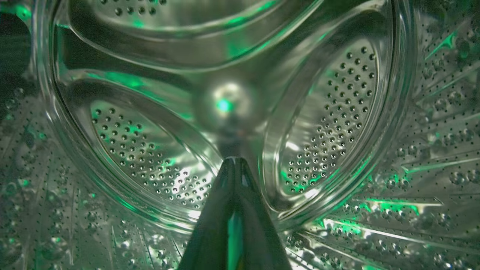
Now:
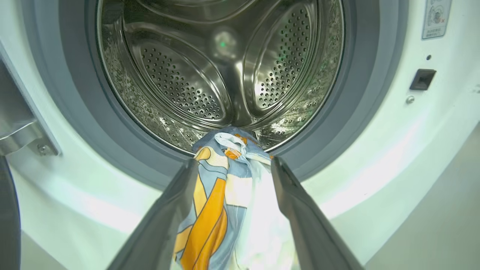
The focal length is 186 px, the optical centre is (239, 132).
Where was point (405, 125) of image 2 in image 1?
out of view
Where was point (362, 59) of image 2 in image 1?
out of view
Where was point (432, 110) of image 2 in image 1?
out of view
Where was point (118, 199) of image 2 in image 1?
out of view
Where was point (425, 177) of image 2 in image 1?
out of view
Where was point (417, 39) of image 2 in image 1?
out of view
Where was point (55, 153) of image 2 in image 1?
out of view
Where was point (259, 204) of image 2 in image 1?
out of view
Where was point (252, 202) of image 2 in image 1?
out of view
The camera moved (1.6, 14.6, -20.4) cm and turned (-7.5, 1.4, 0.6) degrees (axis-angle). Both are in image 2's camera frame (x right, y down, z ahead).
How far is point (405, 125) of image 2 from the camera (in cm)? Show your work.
In image 1: out of view, so can't triangulate
Depth ~ 20.5 cm
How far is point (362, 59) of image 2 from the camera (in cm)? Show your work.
In image 1: out of view, so can't triangulate
Depth ~ 17.6 cm
